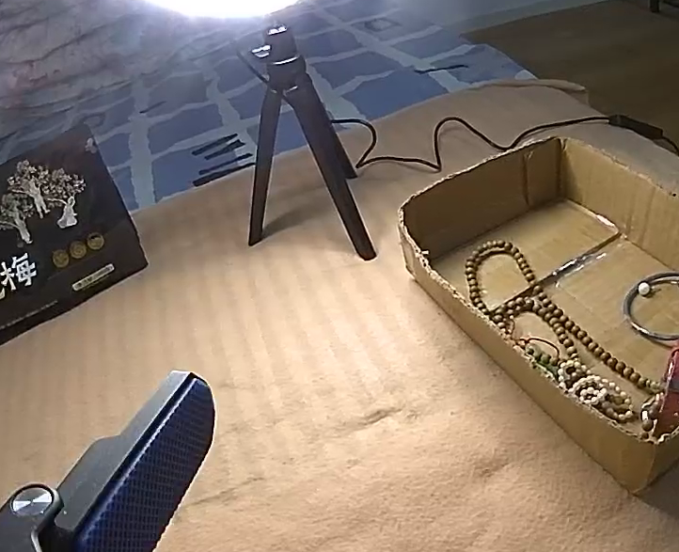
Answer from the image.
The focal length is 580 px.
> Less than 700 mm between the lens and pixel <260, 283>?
Yes
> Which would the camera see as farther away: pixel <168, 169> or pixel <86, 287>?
It's pixel <168, 169>.
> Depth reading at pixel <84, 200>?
508 mm from the camera.
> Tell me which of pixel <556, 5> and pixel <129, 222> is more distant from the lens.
That would be pixel <556, 5>.
